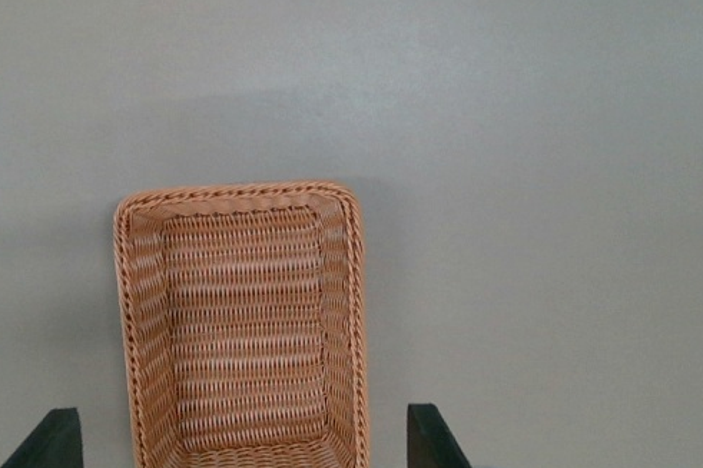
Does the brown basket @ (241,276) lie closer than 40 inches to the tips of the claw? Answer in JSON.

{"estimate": true}

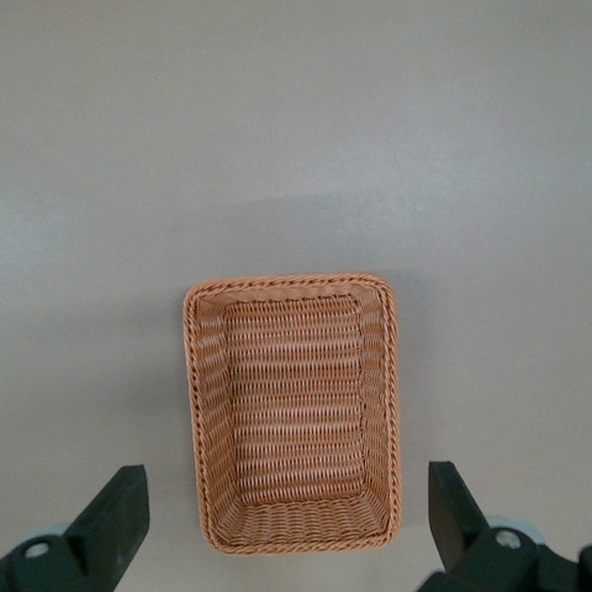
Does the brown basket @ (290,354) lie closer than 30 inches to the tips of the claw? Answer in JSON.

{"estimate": true}

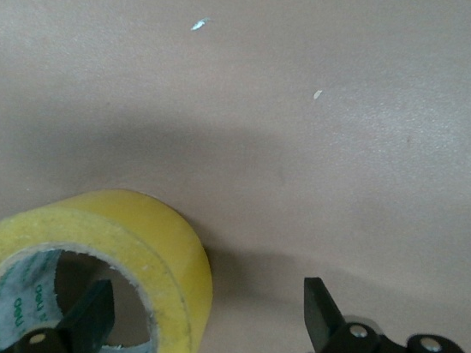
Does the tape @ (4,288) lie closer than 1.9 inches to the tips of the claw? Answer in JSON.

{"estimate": false}

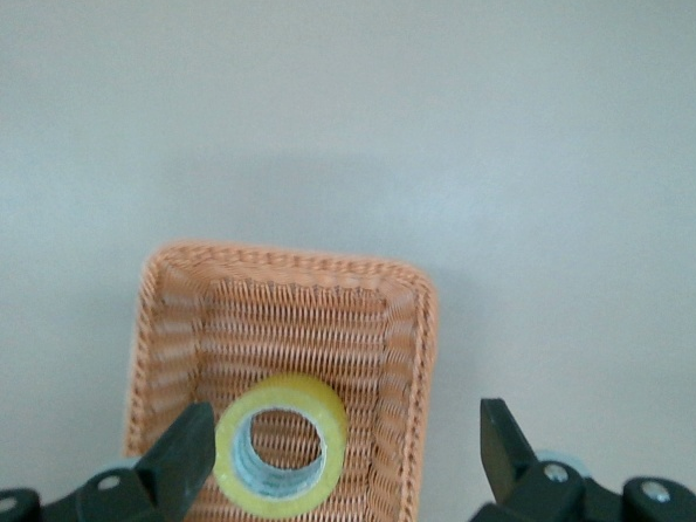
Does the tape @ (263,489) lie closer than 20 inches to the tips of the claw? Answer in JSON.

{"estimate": true}

